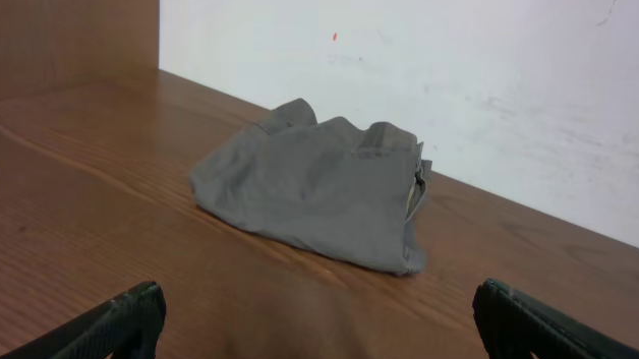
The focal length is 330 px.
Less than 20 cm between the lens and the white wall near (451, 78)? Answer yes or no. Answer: no
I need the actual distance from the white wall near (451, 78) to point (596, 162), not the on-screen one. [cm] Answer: 26.6
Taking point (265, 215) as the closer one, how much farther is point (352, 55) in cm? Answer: 21.7
